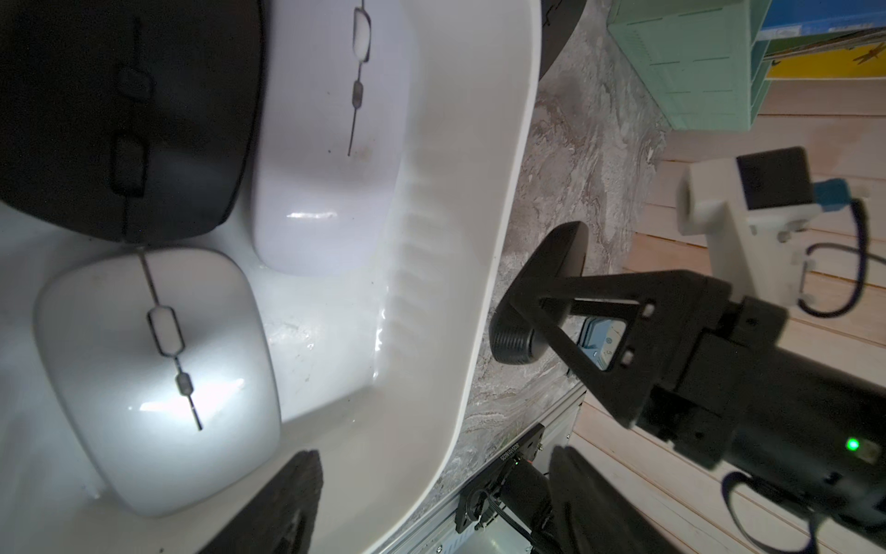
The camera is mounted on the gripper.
Operator: After rotating the image 180 degrees, is the white mouse @ (x=339, y=47) on the right or left of the full-view Lecoo mouse @ (x=130, y=81)?
Robot: left
Operator: For the white mouse @ (x=339, y=47) to have a larger x coordinate than the full-view Lecoo mouse @ (x=130, y=81), which way must the x-axis increase across the image: right or left?
Robot: right
